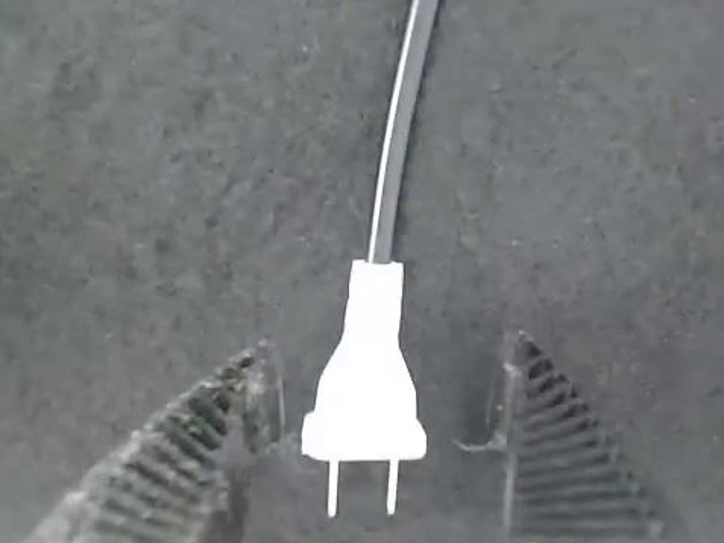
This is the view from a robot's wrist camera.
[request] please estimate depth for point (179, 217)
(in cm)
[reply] 13.4 cm
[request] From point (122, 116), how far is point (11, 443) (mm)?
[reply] 75 mm
